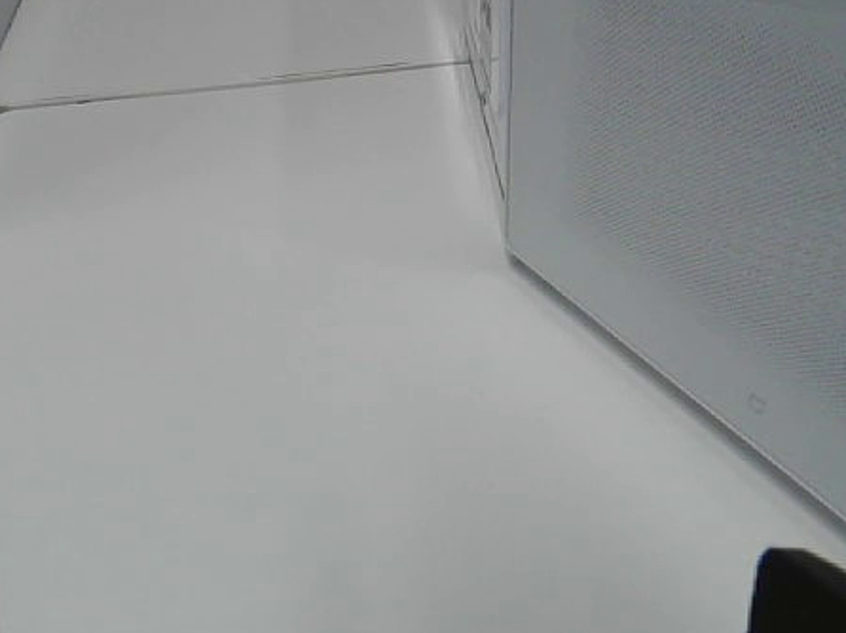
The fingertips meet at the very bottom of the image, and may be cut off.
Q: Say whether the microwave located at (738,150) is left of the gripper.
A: No
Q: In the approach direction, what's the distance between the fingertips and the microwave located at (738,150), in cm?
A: 26
